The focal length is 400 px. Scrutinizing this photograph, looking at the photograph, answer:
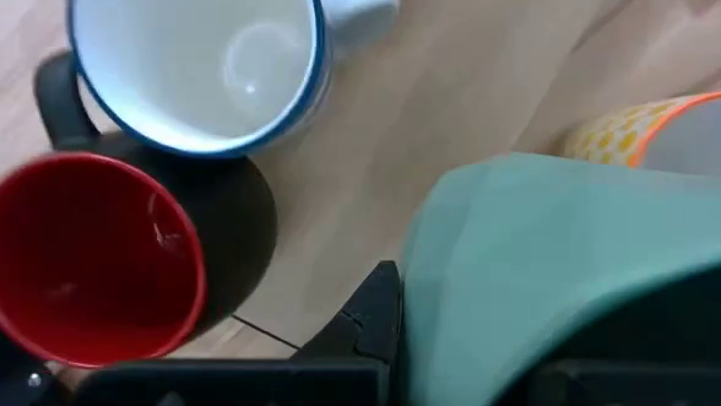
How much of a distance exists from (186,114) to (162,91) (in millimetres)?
11

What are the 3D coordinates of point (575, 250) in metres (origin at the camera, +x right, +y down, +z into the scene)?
(0.040, 0.009, 0.071)

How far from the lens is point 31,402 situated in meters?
0.298

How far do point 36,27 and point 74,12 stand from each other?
8.11 inches

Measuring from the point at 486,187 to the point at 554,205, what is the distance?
0.023 metres

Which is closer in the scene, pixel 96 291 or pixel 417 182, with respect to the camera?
pixel 96 291

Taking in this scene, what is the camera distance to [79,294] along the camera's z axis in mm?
177

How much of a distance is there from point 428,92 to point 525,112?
0.191 ft

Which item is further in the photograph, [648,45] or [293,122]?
[648,45]

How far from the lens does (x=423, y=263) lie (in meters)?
0.094

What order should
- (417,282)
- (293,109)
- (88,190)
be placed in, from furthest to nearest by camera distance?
(88,190), (293,109), (417,282)

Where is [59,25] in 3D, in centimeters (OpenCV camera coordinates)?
(-20.7, -12.2, 28.1)

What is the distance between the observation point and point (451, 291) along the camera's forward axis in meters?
0.078

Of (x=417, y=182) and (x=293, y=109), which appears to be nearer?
(x=293, y=109)

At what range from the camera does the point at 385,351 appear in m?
0.060

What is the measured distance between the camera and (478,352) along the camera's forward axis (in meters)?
0.060

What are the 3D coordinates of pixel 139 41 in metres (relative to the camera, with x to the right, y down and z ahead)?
(-0.076, -0.056, 0.139)

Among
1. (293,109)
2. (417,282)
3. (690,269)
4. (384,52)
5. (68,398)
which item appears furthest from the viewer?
(68,398)

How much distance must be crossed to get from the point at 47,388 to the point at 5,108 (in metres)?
0.207

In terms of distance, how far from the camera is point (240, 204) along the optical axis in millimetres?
176

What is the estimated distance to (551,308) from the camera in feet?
0.203

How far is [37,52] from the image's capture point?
28.5cm
